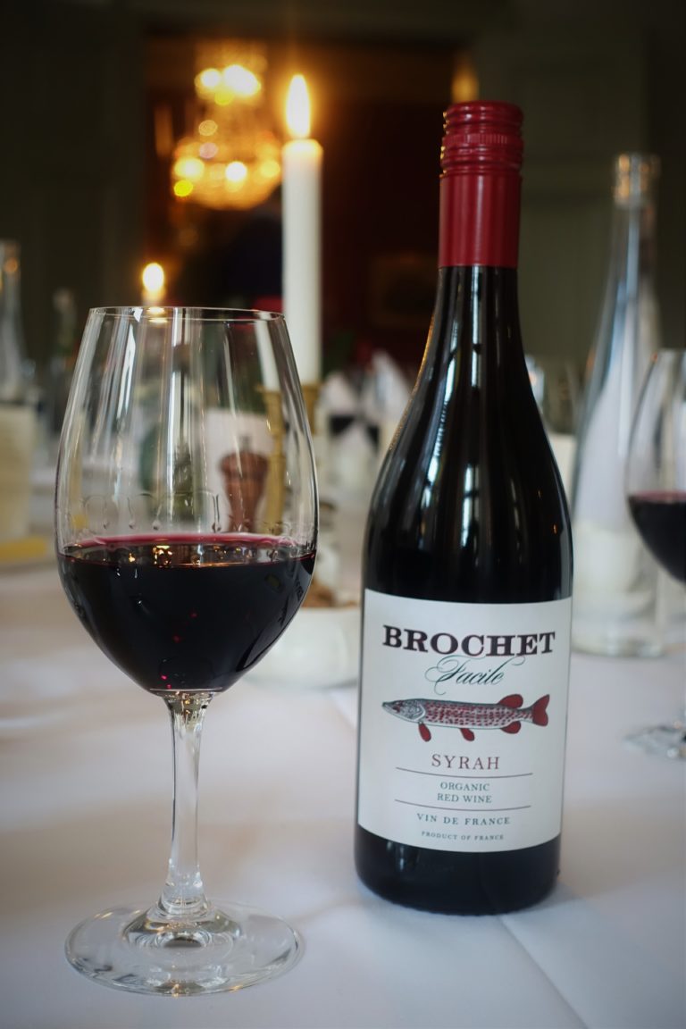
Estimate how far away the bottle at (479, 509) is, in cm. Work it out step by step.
Edge pixels: (479, 101), (459, 912)
True size: about 31.3 cm
Size in pixels = sqrt((479 - 459)^2 + (912 - 101)^2) = 811 px
Focal length: about 1400 px
Distance from the camera = focal length * true size / size in pixels = 1400 * 31.3 / 811 = 54.0 cm
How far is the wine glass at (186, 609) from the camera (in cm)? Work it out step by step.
Edge pixels: (186, 306), (186, 993)
True size: about 23.1 cm
Size in pixels = 993 - 306 = 687 px
Distance from the camera = focal length * true size / size in pixels = 1400 * 23.1 / 687 = 47.1 cm
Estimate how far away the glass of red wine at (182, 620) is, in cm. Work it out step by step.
Edge pixels: (186, 309), (186, 996)
True size: about 23.1 cm
Size in pixels = 996 - 309 = 687 px
Distance from the camera = focal length * true size / size in pixels = 1400 * 23.1 / 687 = 47.1 cm
